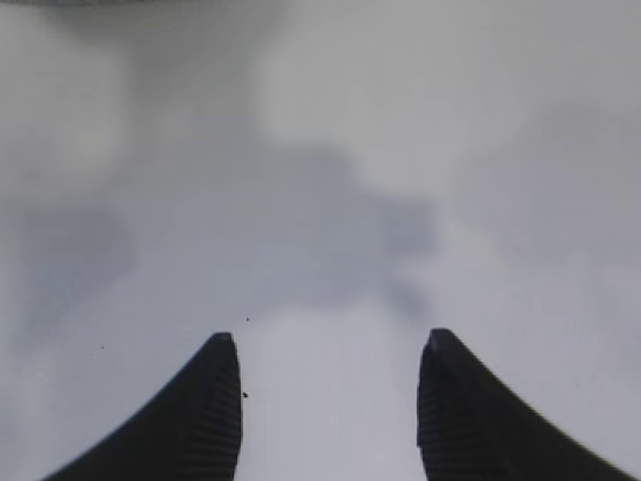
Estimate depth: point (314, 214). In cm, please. 23 centimeters
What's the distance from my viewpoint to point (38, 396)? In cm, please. 23 centimeters
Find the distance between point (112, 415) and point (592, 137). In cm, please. 22 centimeters
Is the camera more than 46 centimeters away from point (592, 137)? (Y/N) N
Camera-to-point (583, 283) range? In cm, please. 23 centimeters
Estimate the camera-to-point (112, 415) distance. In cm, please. 23 centimeters
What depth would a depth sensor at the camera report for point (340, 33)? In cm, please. 24 centimeters
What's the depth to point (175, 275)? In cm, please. 23 centimeters
